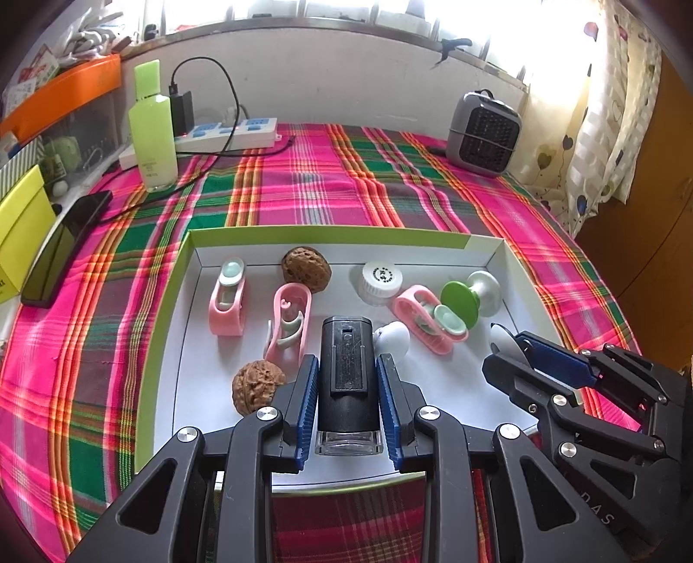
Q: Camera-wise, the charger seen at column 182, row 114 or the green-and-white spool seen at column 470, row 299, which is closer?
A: It looks like the green-and-white spool is nearer.
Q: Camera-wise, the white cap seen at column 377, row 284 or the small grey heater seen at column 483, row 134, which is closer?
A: It looks like the white cap is nearer.
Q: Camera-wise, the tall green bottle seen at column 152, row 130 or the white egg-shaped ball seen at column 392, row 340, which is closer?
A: It looks like the white egg-shaped ball is nearer.
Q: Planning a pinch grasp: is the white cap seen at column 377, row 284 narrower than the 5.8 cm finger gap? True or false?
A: true
